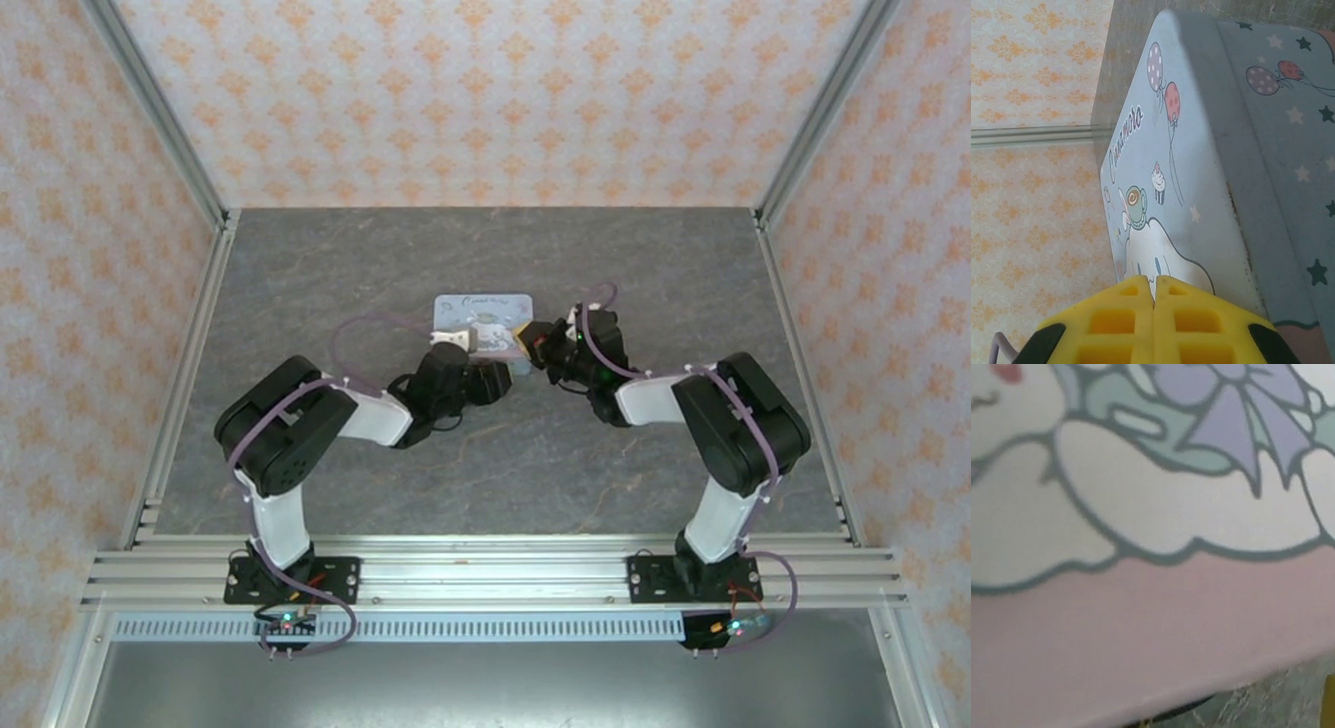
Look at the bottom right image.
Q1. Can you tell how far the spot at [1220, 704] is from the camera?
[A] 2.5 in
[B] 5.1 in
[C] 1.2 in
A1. B

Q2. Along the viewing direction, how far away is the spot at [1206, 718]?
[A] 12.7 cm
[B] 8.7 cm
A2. A

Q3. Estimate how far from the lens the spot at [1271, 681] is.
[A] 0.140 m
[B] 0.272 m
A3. A

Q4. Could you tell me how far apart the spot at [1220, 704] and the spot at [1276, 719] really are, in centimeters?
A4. 1.9 cm

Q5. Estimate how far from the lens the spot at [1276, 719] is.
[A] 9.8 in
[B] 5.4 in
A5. B

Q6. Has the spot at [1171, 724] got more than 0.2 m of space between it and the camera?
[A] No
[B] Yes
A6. A

